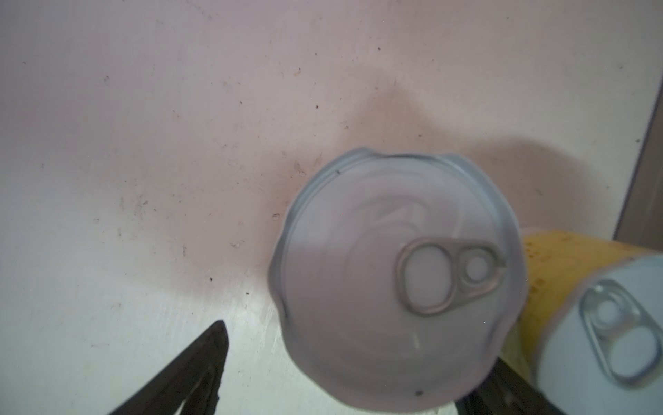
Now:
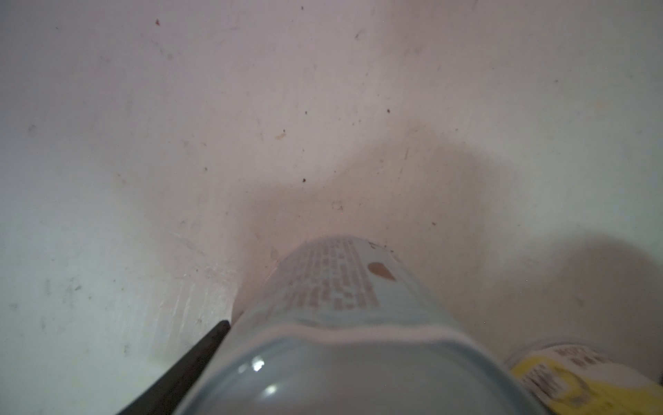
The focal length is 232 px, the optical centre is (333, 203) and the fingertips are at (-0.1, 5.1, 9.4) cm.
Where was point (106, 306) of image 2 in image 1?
[167, 215]
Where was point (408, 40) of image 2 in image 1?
out of view
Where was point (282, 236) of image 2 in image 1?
[303, 152]
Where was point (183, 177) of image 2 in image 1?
[223, 110]
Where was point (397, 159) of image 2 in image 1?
[388, 86]
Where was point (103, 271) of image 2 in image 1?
[164, 188]
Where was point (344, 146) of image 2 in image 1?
[347, 78]
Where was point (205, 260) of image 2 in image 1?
[243, 174]
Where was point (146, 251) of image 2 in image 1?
[197, 170]
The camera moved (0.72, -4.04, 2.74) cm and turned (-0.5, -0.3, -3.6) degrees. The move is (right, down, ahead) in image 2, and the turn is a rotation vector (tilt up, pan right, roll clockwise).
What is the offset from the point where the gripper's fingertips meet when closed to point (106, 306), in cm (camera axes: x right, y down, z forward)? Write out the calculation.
Same point in image 1: (167, 215)
Lens distortion: small
Without the rotation = (167, 215) rotated by (0.5, 0.3, 3.6) degrees = (169, 203)
Shift in y = 203 - 306 = -103 px
Pixels from centre = 203 - 203 = 0 px
Depth = (focal length × move down - pixels from centre × move ahead) / shift = (232 × (-4.04) - 0 × 2.74) / (-103) = (-937.28 - 0) / (-103) = -937.28 / (-103) = 9.1 cm
Right of the camera ≈ -8.9 cm
Down from the camera ≈ 3.8 cm
From the fingertips = (right, down, depth) - fingertips = (-8.9, 3.8, 9.1) - (-0.1, 5.1, 9.4) = (-8.8, -1.3, -0.3) cm
Is that point where the fingertips would close? no
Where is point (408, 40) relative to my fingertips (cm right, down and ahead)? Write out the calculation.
Same point in image 1: out of view, so can't triangulate
Depth ≈ 9.3 cm
Right of the camera ≈ 3.0 cm
Down from the camera ≈ -6.1 cm
From the fingertips = (right, down, depth) - fingertips = (3.0, -6.1, 9.3) - (-0.1, 5.1, 9.4) = (3.1, -11.2, -0.1) cm
Is that point where the fingertips would close? no
